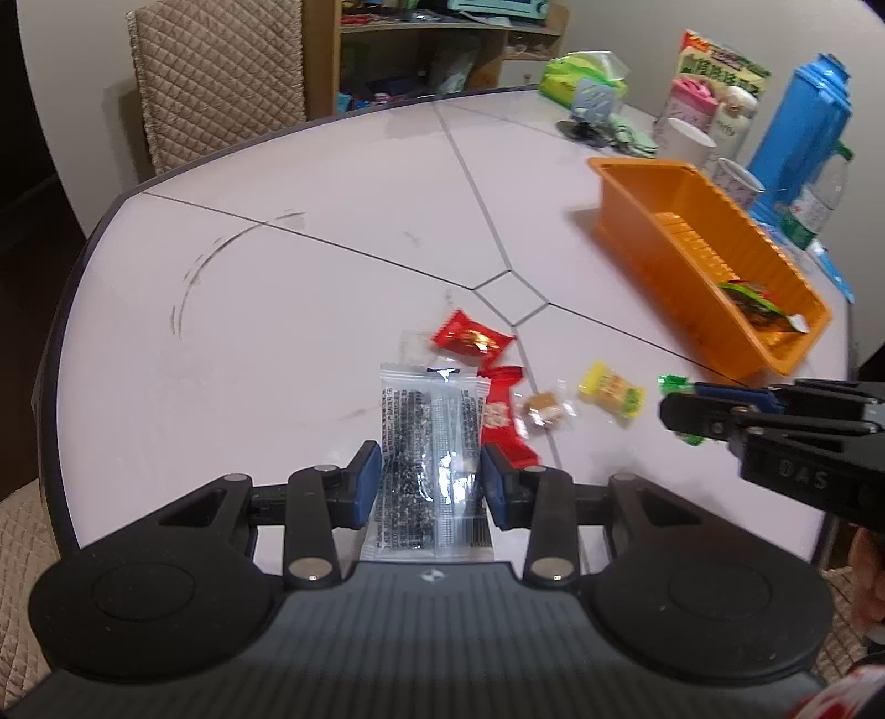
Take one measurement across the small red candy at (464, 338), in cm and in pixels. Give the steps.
Physical size: about 4.6 cm
Edge pixels: (441, 326), (499, 357)
Size in pixels = sqrt((499 - 441)^2 + (357 - 326)^2) = 66 px
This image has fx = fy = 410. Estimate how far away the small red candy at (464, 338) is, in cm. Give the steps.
Depth = focal length * physical size / size in pixels = 410 * 4.6 / 66 = 28.6 cm
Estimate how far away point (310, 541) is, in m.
0.07
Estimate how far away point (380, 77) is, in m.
1.21
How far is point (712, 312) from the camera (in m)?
0.29
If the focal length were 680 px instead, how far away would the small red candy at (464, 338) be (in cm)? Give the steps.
Depth = focal length * physical size / size in pixels = 680 * 4.6 / 66 = 47.4 cm
